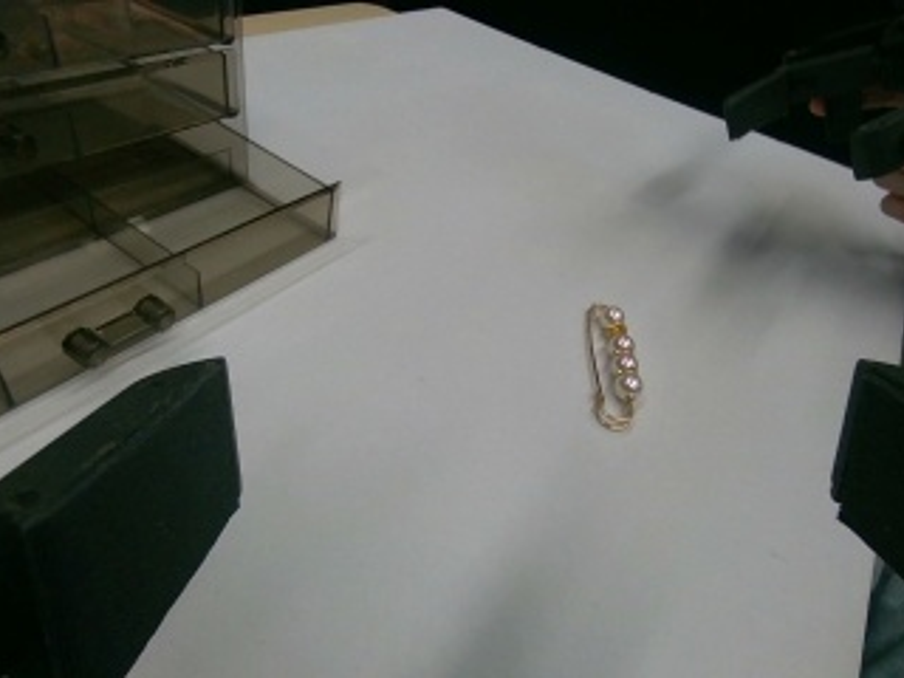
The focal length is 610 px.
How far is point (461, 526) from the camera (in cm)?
19.2
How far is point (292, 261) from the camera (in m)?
0.276
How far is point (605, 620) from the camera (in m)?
0.179
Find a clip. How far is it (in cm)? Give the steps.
Position in the image: (603, 317)
Edge pixels: (593, 370), (638, 365)
Size in the image = √((638 − 593)² + (370 − 365)²) = 45 px
Actual size ≈ 1.9 cm
Distance = focal length × actual size / size in the image = 610 × 1.9 / 45 = 25.8 cm
